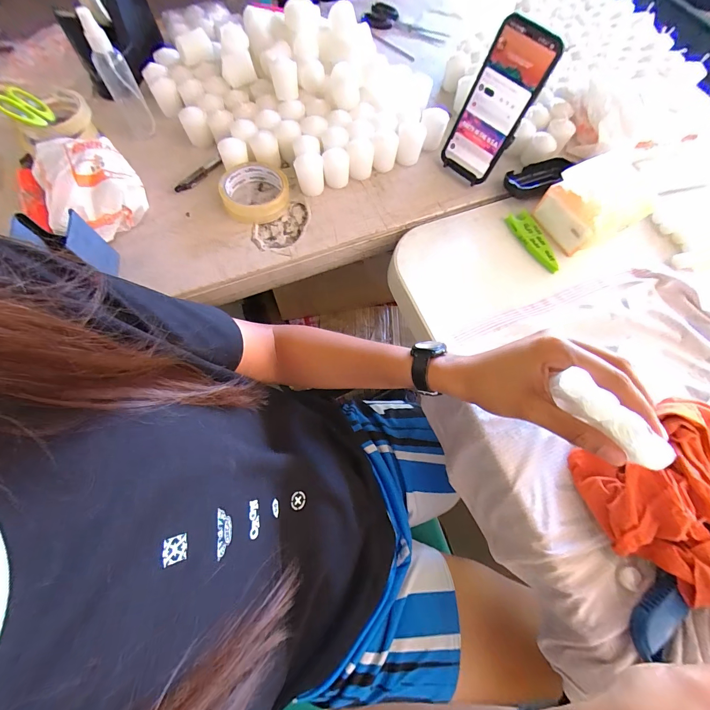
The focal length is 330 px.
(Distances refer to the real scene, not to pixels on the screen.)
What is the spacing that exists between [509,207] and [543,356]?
34.6cm

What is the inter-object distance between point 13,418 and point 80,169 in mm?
381

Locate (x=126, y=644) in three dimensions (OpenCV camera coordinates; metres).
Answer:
(-0.111, 0.141, 0.159)

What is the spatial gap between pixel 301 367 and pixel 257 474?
0.133 m

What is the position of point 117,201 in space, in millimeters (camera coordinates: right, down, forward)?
(-289, -187, 398)

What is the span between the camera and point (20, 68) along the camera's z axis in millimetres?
547

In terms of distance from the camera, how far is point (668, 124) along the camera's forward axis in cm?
48.7

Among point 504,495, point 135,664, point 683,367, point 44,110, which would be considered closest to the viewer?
point 135,664

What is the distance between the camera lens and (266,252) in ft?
1.446

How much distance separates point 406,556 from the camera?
1.479ft

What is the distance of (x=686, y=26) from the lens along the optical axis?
43.77 inches

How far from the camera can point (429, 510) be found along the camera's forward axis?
508 millimetres

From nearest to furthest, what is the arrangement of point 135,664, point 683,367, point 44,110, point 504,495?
point 135,664
point 504,495
point 683,367
point 44,110

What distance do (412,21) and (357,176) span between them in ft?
1.468

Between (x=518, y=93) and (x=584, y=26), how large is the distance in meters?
0.417

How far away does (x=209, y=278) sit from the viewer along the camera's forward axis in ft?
1.381

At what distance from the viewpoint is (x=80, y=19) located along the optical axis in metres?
0.396

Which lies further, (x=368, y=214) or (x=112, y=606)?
(x=368, y=214)

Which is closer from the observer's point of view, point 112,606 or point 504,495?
point 112,606

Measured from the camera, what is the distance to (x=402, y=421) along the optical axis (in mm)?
528

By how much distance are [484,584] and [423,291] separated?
437mm

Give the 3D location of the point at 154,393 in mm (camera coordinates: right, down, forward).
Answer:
(-130, 25, 212)

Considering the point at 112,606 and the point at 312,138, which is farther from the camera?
the point at 312,138
